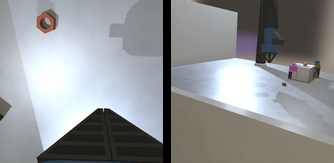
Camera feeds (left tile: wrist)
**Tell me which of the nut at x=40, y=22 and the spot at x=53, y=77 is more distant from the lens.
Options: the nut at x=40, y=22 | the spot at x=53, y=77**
the spot at x=53, y=77

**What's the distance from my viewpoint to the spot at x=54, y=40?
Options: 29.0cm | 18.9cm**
18.9cm

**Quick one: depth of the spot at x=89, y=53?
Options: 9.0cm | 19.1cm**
19.1cm

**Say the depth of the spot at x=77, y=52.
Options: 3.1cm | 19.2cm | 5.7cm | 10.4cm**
19.2cm

